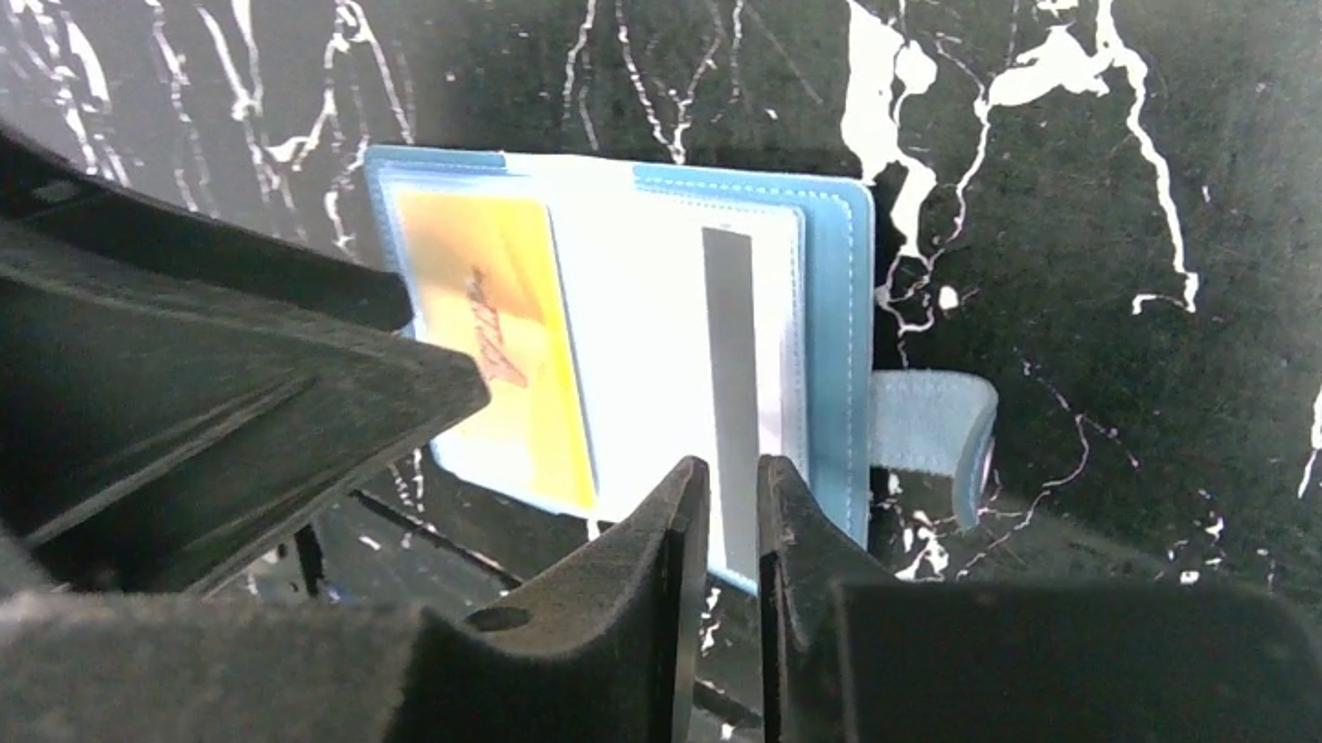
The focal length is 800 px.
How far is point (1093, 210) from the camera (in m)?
0.138
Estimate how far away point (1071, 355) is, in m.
0.151
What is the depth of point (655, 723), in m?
0.084
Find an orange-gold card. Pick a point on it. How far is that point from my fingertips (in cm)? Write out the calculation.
Where the fingertips would meet: at (727, 474), depth ≈ 14.9 cm
Orange-gold card: at (478, 234), depth ≈ 19.9 cm
Forward = object depth − fingertip depth = 19.9 − 14.9 = 5.0 cm
Right of the fingertips ≈ -6.5 cm
Down from the fingertips ≈ -5.4 cm
Distance = √(forward² + right² + down²) = √(5.0² + (-6.5)² + (-5.4)²) = 9.8 cm
